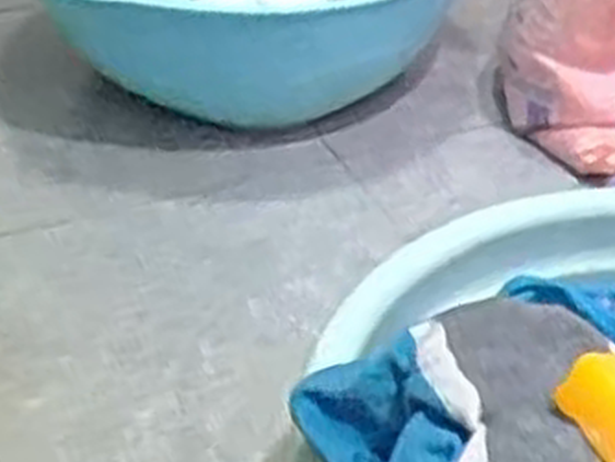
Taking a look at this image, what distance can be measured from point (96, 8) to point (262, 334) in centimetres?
23.7

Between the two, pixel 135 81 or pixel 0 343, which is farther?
pixel 135 81

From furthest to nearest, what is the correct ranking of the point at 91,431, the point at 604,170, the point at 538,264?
1. the point at 604,170
2. the point at 91,431
3. the point at 538,264

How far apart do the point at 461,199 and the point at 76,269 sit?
0.261 m

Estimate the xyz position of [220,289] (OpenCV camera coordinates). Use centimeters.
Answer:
(-5.3, 3.7, 76.3)

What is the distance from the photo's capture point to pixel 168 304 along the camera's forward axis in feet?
2.450

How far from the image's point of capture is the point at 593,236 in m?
0.579

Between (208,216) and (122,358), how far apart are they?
14.0 centimetres

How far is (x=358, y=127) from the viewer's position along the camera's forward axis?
0.905 m

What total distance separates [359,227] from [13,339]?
23.2 centimetres

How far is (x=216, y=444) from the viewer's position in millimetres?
643

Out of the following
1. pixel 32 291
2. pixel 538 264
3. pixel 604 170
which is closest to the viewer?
pixel 538 264

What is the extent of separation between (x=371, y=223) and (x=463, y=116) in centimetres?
14.5

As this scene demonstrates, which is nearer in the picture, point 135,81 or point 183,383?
point 183,383

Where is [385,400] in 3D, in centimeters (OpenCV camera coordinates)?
(2.7, 5.8, 41.2)

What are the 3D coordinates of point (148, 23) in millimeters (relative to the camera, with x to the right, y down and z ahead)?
(-99, -132, 793)

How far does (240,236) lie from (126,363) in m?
0.134

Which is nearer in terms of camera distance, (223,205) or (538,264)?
(538,264)

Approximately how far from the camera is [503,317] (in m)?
0.415

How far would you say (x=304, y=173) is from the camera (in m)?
0.856

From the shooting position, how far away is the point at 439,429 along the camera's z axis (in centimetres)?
36.1

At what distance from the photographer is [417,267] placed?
21.98 inches

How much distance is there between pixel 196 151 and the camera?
873mm
